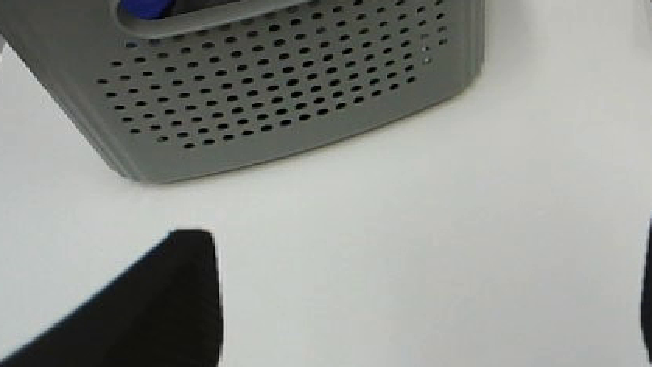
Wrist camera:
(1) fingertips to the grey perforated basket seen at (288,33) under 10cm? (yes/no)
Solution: No.
